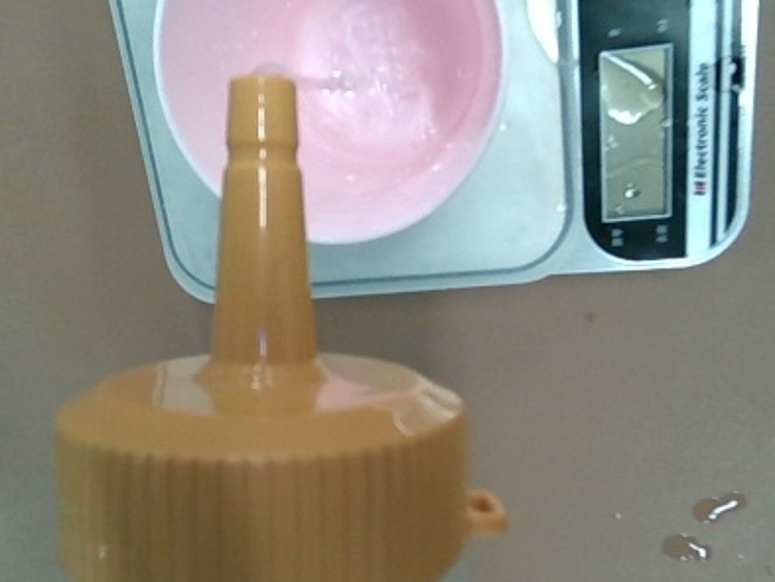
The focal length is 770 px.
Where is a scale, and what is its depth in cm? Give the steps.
Pixel: (509, 26)
Endpoints: (127, 72), (752, 72)
Apparent size = 752 - 127 = 625 px
Actual size ≈ 19.8 cm
Distance = focal length × actual size / apparent size = 770 × 19.8 / 625 = 24.4 cm
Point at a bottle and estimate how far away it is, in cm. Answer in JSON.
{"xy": [273, 513], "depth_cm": 7.6}
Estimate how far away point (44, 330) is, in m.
0.345
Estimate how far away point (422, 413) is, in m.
0.308
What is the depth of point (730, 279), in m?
0.274
